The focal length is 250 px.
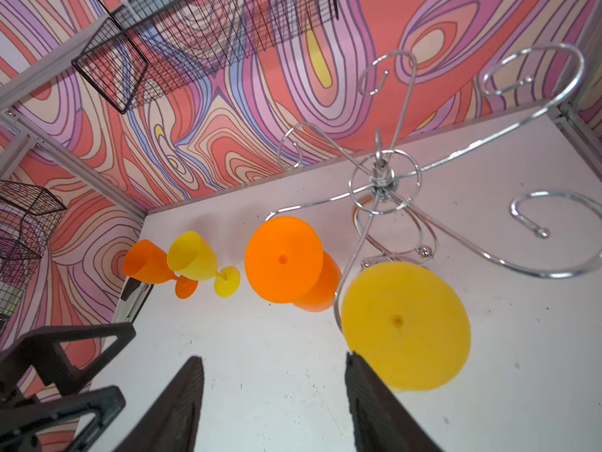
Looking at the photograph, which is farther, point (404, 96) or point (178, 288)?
point (178, 288)

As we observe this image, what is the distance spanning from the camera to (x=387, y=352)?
0.560 feet

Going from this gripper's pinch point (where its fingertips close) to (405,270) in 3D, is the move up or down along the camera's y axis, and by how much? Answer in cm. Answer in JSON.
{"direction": "up", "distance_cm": 2.1}

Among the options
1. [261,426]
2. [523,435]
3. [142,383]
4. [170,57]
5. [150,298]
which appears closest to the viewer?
[523,435]

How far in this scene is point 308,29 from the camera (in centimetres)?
48.8

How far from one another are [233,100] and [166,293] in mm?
509

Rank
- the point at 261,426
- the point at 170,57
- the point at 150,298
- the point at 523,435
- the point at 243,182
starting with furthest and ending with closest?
the point at 243,182 > the point at 150,298 > the point at 170,57 > the point at 261,426 > the point at 523,435

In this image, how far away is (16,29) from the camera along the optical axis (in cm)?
43.4

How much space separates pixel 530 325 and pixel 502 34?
0.48 metres

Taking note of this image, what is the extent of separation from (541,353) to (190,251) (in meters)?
0.60

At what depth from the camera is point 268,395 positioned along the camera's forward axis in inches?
18.58

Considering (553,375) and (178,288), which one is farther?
(178,288)

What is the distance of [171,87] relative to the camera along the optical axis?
1.818 feet

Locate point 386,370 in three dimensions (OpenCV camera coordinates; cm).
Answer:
(5.2, 8.5, 16.7)

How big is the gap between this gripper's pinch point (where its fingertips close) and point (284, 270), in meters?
0.14

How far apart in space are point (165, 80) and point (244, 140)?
0.732 feet

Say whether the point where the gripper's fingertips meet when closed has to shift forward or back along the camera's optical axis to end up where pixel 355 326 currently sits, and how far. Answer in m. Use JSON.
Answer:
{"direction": "forward", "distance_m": 0.087}

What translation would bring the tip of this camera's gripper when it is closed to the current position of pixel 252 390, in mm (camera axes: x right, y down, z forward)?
(-83, 248, 389)

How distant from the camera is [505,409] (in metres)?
0.39

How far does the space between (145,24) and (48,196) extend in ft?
1.34

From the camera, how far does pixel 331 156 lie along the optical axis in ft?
2.39

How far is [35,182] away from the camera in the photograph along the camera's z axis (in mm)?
594

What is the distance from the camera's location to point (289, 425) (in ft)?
1.45

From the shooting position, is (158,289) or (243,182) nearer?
(158,289)

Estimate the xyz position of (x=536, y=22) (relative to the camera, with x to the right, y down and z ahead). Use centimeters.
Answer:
(41.1, -33.8, 50.6)

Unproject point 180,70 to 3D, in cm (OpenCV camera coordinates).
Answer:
(-26.8, -32.1, 52.7)

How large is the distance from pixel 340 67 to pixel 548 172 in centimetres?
42.8
